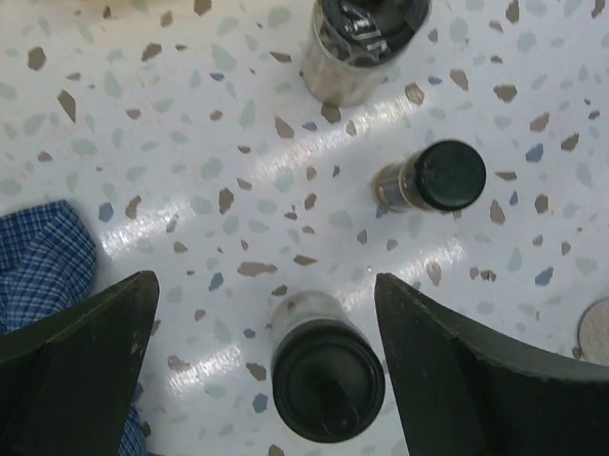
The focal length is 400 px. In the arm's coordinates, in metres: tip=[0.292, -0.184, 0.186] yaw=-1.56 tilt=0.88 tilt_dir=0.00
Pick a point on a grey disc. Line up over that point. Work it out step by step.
Grey disc: pixel (594, 325)
Spot straight below the gripper: (271, 251)
Error right in the image: about 0.270 m
Error up in the image: about -0.060 m
Image right, in the arm's axes = (cos(yaw), sin(yaw)) = (cos(-1.56), sin(-1.56)) = (0.011, -1.000)
Image up, in the arm's axes = (-sin(yaw), cos(yaw)) = (1.000, 0.011)
Move = error right * image right + error up * image up = 0.270 * (0.011, -1.000) + (-0.060) * (1.000, 0.011) = (-0.057, -0.271) m
Target = tip + move = (0.292, -0.184) + (-0.057, -0.271) = (0.235, -0.455) m
Length of the move = sqrt((-0.057)^2 + (-0.271)^2) = 0.277 m
Lined up to begin with (within 0.02 m)? 0.277 >= 0.02, so no
